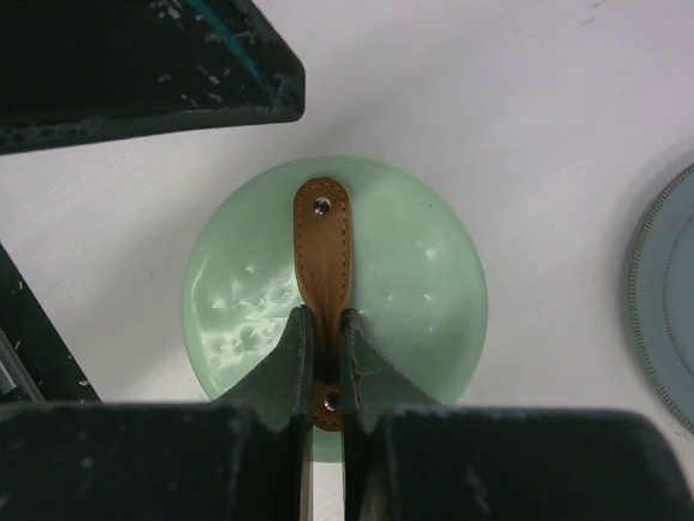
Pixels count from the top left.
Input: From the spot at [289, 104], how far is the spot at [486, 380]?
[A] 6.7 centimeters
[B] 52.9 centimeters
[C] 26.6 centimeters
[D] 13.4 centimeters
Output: C
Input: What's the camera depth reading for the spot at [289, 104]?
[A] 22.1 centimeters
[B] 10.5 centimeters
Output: B
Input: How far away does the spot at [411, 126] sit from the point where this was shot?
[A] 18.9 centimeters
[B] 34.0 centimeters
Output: B
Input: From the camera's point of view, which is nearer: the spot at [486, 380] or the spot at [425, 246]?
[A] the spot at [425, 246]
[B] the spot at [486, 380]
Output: A
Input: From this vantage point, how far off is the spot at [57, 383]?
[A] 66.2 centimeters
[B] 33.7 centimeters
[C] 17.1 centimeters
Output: B
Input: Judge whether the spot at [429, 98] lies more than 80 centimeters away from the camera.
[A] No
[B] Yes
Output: A
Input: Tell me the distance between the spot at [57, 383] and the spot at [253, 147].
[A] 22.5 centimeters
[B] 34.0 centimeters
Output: A
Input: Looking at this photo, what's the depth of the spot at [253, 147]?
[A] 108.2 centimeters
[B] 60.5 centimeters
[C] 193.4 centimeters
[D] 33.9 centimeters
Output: D
